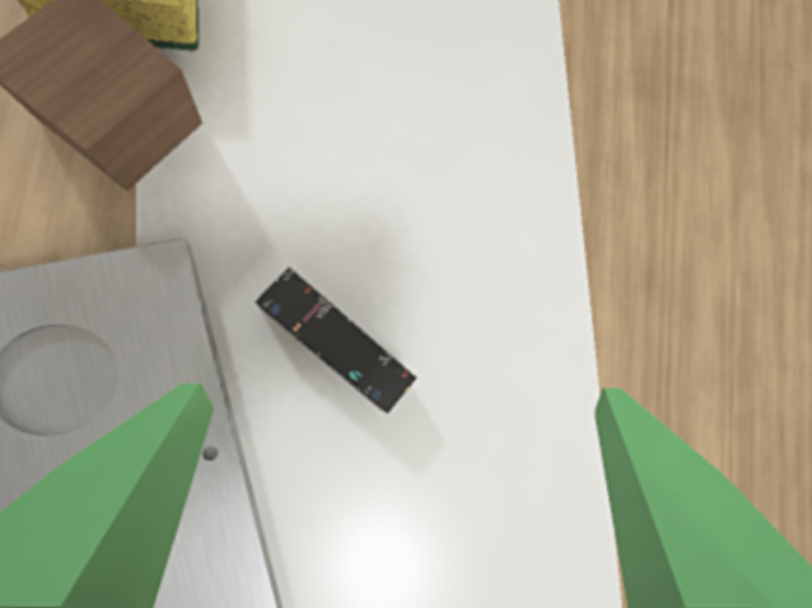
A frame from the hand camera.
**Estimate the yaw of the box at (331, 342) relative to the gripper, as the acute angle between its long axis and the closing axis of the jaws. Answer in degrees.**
39 degrees

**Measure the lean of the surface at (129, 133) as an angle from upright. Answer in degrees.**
0 degrees

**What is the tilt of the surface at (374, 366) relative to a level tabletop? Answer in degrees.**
0 degrees

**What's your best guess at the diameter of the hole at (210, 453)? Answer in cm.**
0.7 cm

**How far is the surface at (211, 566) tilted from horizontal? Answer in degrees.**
0 degrees

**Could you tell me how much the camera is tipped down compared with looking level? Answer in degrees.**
77 degrees

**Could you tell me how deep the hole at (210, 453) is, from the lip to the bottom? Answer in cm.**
0.6 cm

